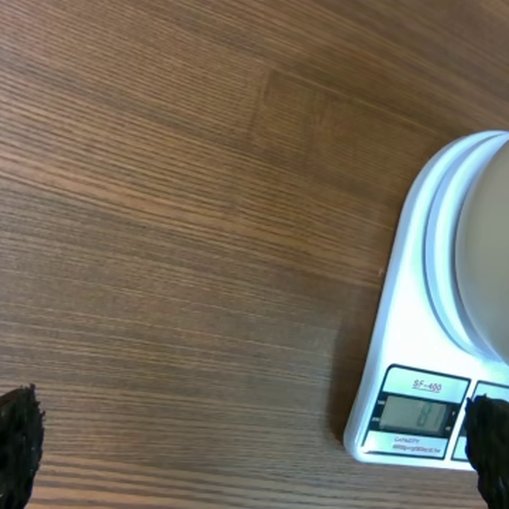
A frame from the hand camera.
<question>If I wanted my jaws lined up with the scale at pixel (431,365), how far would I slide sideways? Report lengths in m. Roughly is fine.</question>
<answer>0.10 metres right</answer>
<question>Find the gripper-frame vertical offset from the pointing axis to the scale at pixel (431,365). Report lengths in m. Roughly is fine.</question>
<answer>0.10 metres down</answer>
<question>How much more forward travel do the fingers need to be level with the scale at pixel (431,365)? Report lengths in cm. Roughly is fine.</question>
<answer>around 14 centimetres</answer>
